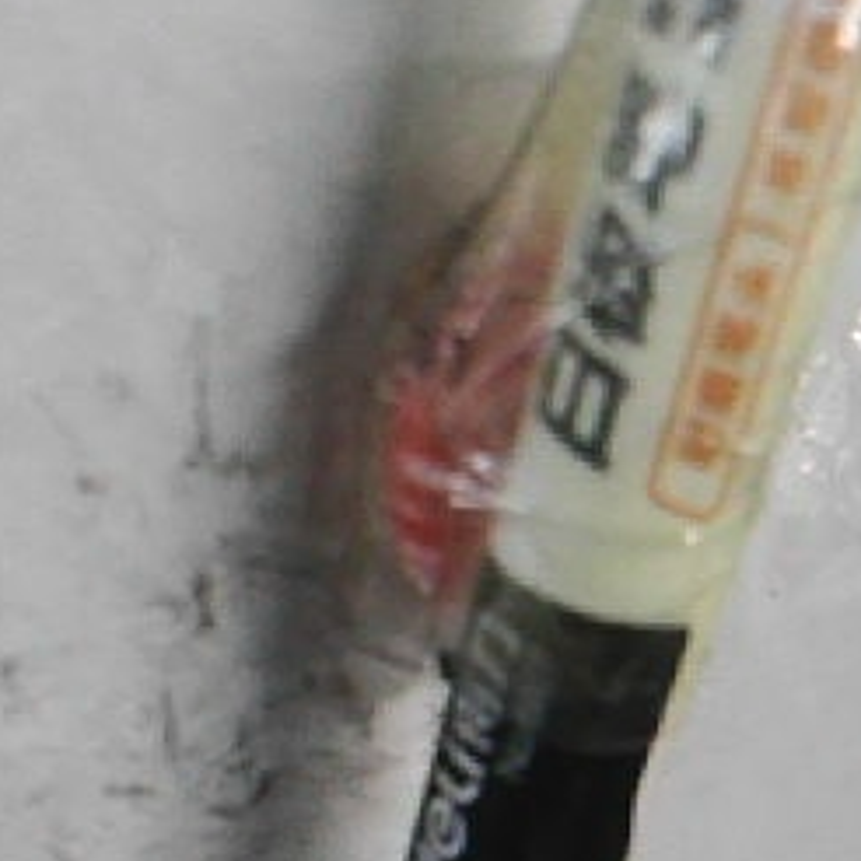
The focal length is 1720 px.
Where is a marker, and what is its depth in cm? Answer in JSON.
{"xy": [764, 50], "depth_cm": 9.2}
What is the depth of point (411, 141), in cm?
11.1
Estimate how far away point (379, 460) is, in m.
0.116
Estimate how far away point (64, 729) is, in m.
0.115
